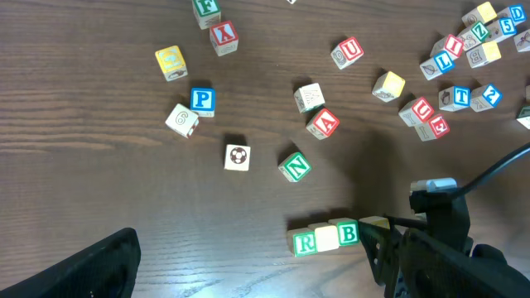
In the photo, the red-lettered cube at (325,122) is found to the right of the gripper.
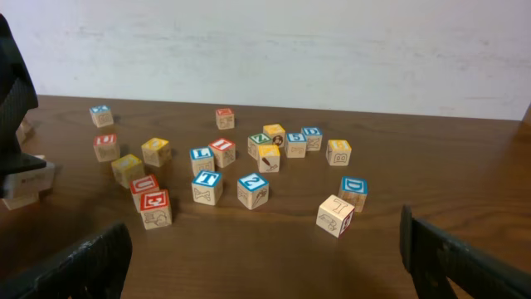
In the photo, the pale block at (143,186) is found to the left of the gripper.
